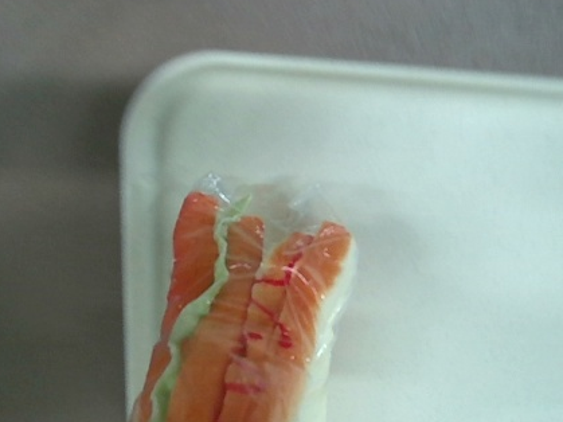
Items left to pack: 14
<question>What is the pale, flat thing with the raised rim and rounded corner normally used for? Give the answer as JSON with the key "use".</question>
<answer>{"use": "holding or carrying things"}</answer>
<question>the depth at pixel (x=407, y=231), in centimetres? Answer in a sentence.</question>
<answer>In camera coordinates, pixel (x=407, y=231) has a depth of 20.1cm.</answer>
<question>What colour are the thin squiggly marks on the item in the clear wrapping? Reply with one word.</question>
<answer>Red</answer>
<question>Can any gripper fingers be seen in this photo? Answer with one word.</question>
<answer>No</answer>
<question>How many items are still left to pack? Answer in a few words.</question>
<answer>14 items</answer>
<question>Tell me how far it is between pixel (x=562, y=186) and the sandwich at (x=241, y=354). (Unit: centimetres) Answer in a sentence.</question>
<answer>Measured in 3D, the distance from pixel (x=562, y=186) to the sandwich at (x=241, y=354) is 14.5cm.</answer>
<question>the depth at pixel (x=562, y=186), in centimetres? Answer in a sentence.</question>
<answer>Pixel (x=562, y=186) lies at roughly 19.5cm from the camera.</answer>
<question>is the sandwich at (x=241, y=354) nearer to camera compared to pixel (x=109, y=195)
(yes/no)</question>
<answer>yes</answer>
